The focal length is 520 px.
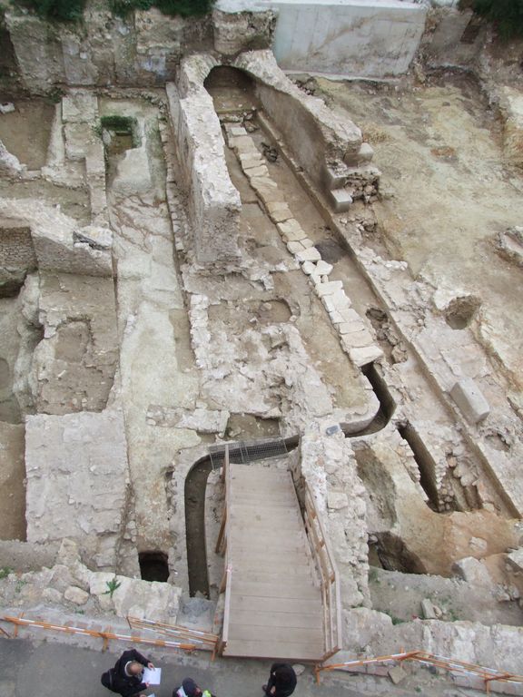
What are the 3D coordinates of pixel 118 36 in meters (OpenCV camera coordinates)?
(-2.84, -6.18, 10.25)

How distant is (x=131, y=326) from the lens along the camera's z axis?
7320mm

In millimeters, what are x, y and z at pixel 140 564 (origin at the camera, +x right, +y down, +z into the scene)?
(-1354, 2419, 5773)

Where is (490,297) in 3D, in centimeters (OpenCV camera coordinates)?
(367, -82, 827)

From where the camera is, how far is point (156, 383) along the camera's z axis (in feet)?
22.2

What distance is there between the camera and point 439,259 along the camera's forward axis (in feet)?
28.6

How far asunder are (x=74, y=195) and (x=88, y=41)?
387 centimetres

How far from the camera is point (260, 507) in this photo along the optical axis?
5.12 m

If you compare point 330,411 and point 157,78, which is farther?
point 157,78

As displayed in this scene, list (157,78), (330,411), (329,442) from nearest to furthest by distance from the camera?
(329,442), (330,411), (157,78)

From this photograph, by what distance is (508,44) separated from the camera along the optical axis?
468 inches

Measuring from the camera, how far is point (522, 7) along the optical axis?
11266 mm

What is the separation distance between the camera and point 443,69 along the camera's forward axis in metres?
12.6

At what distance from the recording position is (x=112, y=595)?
422cm

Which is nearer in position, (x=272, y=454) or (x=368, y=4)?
(x=272, y=454)

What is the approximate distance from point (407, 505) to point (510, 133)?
8.59 m

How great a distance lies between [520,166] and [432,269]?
3937 mm

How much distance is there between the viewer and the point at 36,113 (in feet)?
34.0

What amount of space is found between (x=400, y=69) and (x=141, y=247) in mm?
8276

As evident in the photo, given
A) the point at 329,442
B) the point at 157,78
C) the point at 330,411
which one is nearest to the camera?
the point at 329,442

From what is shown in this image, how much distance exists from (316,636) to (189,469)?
2.51 metres

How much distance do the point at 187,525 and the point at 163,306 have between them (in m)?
3.25

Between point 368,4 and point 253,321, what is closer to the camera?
point 253,321
